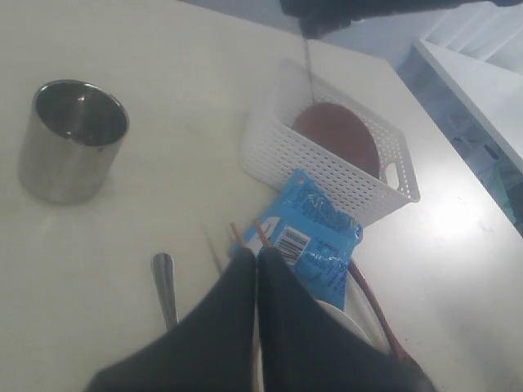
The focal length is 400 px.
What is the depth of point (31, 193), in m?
0.330
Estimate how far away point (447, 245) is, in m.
0.632
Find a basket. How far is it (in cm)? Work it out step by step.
Location: (273, 150)
Opposite edges: (255, 107), (407, 202)
Size in the image = √((407 − 255)² + (202 − 107)²) = 179 px
True size ≈ 21.2 cm
Depth = focal length × true size / size in the image = 400 × 21.2 / 179 = 47.4 cm
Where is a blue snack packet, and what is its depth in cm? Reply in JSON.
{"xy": [316, 237], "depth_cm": 38.7}
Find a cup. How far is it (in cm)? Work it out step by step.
Location: (78, 124)
Opposite edges: (59, 202), (87, 83)
Size in the image = √((87 − 59)² + (202 − 83)²) = 122 px
True size ≈ 9.8 cm
Depth = focal length × true size / size in the image = 400 × 9.8 / 122 = 32.1 cm
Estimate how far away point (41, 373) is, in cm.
25.9
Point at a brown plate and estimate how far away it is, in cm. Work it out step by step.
Location: (325, 122)
Opposite edges: (304, 110), (377, 152)
Size in the image = √((377 − 304)² + (152 − 110)²) = 84 px
True size ≈ 11.7 cm
Depth = focal length × true size / size in the image = 400 × 11.7 / 84 = 55.7 cm
